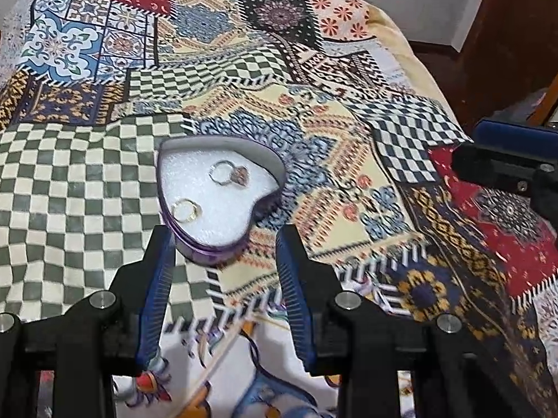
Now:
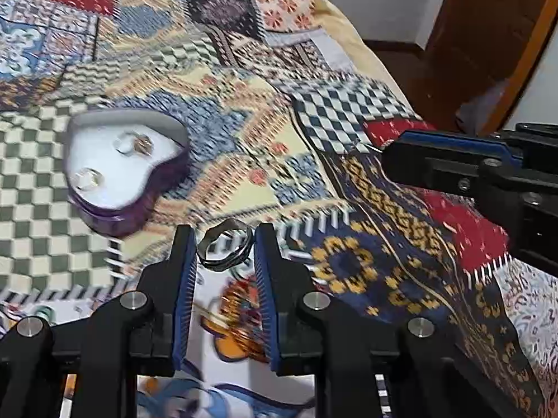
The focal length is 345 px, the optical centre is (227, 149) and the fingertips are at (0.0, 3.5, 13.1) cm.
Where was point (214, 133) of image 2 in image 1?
[300, 161]
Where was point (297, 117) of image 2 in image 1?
[375, 147]
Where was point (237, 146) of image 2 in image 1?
[328, 178]
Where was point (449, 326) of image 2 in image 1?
[501, 351]
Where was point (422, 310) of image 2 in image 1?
[484, 337]
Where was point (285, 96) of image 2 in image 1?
[364, 124]
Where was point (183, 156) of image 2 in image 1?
[278, 187]
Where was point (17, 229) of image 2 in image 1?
[107, 259]
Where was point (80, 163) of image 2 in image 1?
[175, 192]
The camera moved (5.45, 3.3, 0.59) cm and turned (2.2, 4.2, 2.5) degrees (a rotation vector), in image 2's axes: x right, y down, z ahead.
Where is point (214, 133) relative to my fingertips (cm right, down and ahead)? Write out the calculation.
Same point in image 1: (300, 161)
Lens distortion: small
With the camera's turn undone = (300, 161) rotated by (-2.2, -4.2, -2.5) degrees = (275, 171)
Shift in x = 275 - 214 = 61 px
Pixels from centre = 275 - 227 = 48 px
Depth = (focal length * move right - pixels from centre * move ahead) / shift = (345 * 5.45 - 48 * 0.59) / 61 = (1880.25 - 28.32) / 61 = 1851.93 / 61 = 30.4 cm
Right of the camera = (x - centre x) * depth / focal length = (214 - 227) * 30.4 / 345 = -1.1 cm
Down from the camera = (y - centre y) * depth / focal length = (133 - 149) * 30.4 / 345 = -1.4 cm
From the fingertips = (right, down, depth) - fingertips = (-1.1, -1.4, 30.4) - (0.0, 3.5, 13.1) = (-1.1, -4.9, 17.3) cm
If I closed now, would that point be between the fingertips? no
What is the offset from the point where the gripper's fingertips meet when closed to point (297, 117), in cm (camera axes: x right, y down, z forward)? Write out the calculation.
Same point in image 1: (375, 147)
Lens distortion: too large to triangulate
Depth by eye: about 30.9 cm
Right of the camera = (x - centre x) * depth / focal length = (297 - 227) * 30.9 / 345 = 6.3 cm
Down from the camera = (y - centre y) * depth / focal length = (117 - 149) * 30.9 / 345 = -2.9 cm
From the fingertips = (right, down, depth) - fingertips = (6.3, -2.9, 30.9) - (0.0, 3.5, 13.1) = (6.3, -6.4, 17.8) cm
If I closed now, would that point be between the fingertips? no
